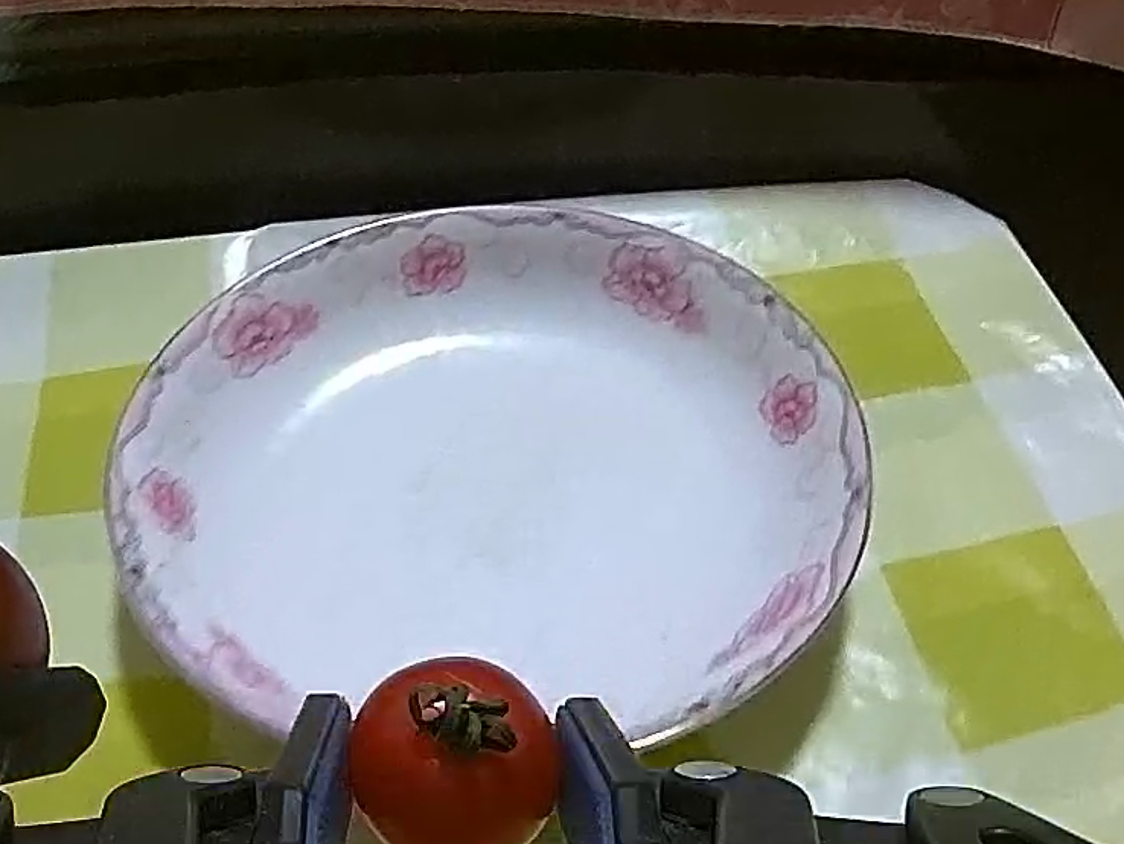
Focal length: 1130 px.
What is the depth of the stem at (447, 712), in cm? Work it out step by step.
Actual size ≈ 1.4 cm
Edges: (409, 697), (516, 741)
Size in pixels = √((516 − 409)² + (741 − 697)²) = 116 px
Distance = focal length × actual size / size in pixels = 1130 × 1.4 / 116 = 13.6 cm
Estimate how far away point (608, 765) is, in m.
0.113
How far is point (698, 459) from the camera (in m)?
0.287
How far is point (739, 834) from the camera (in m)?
0.087
